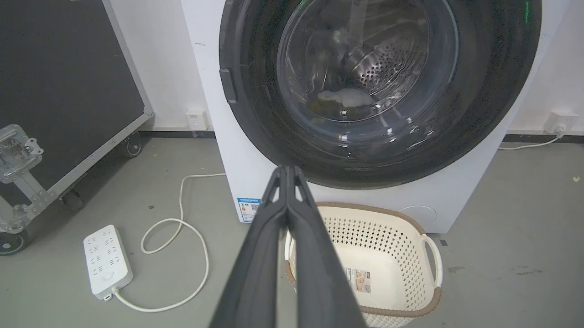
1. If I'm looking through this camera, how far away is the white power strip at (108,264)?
61.7cm or so.
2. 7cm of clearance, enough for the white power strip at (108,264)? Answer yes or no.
No.
